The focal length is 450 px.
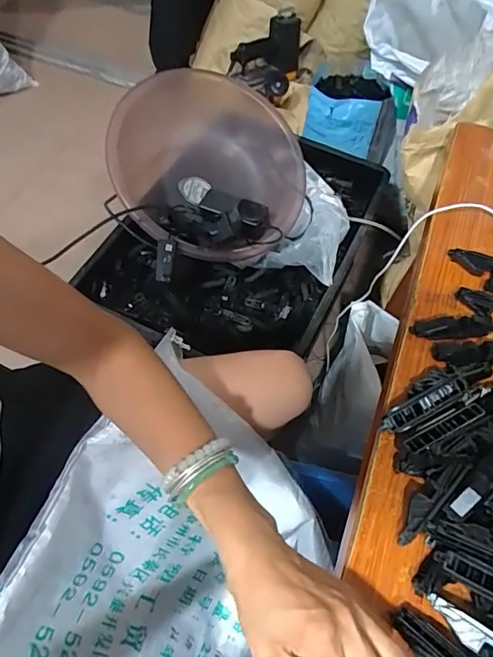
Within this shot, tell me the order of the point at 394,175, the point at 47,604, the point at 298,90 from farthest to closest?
the point at 298,90 → the point at 394,175 → the point at 47,604

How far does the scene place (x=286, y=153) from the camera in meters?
0.952

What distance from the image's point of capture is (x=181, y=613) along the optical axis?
0.577 meters

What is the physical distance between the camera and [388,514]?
1.137 ft

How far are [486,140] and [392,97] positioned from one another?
1.372ft

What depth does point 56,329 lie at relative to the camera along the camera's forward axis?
32.7 cm

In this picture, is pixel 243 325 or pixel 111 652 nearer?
pixel 111 652

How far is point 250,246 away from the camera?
2.666ft

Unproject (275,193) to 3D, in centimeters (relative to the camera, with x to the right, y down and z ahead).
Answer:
(6.0, -28.5, 96.1)

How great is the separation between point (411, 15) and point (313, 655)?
1067mm

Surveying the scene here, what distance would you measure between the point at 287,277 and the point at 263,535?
61.2cm

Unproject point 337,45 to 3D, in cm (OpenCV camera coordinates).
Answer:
(25.4, -79.2, 127.1)

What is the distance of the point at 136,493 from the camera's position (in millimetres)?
465

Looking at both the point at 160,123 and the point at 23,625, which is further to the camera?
the point at 160,123

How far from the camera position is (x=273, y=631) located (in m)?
0.267

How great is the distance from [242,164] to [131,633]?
0.844 meters

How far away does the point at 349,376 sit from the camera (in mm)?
811

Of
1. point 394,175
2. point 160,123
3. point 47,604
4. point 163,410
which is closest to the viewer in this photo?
point 163,410

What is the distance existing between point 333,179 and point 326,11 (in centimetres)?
59.7

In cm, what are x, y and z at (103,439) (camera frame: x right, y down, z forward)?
(-13.2, 10.2, 41.8)

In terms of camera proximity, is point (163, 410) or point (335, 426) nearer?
point (163, 410)

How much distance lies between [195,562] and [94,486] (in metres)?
0.219

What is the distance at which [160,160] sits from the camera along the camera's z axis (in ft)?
3.128
